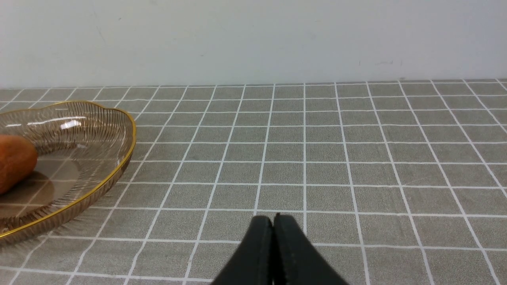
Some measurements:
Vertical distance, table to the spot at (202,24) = 0.100m.
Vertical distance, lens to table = 0.245m.
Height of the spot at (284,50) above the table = 0.055m.
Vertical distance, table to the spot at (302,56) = 0.044m.
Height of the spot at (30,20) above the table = 0.119m.
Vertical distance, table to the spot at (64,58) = 0.056m.
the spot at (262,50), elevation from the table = 0.057m.
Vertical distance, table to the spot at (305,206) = 0.000m.
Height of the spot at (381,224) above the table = 0.000m.
